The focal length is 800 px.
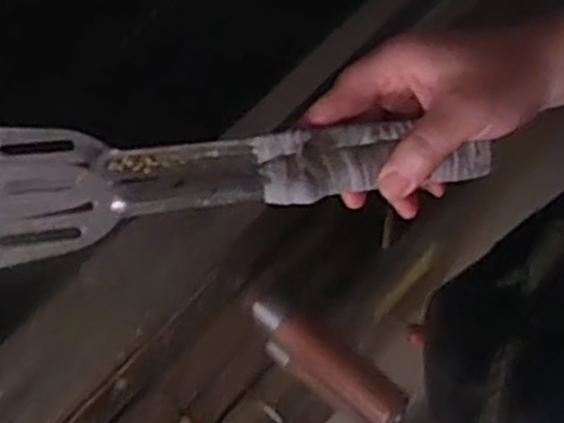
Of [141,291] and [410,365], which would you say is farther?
[410,365]

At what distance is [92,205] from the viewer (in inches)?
13.87

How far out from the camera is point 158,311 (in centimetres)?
49.3

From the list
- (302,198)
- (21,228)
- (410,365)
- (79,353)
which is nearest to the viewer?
(21,228)

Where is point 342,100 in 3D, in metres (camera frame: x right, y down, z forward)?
(0.031, -0.057, 0.409)

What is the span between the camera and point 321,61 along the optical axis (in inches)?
21.97

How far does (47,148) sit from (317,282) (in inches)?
30.19

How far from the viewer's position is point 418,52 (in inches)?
15.38

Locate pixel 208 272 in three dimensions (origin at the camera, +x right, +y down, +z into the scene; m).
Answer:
(-0.047, 0.038, 0.507)

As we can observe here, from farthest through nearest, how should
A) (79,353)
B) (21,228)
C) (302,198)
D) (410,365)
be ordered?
1. (410,365)
2. (79,353)
3. (302,198)
4. (21,228)

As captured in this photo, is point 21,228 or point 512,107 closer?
point 21,228

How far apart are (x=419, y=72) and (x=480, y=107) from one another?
0.120ft

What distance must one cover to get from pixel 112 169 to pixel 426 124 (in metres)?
0.156

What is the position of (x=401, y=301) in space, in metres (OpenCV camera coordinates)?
(0.167, 0.126, 1.118)

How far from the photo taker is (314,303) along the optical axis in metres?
1.122

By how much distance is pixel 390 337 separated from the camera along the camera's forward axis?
1124mm

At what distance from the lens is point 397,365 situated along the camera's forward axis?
1.121 meters

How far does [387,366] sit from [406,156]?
785 millimetres

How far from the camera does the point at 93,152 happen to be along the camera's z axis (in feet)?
1.306

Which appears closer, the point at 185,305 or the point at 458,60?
the point at 458,60

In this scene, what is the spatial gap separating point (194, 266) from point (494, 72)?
0.735 ft

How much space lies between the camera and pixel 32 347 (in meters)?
0.460

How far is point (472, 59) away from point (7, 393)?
310mm
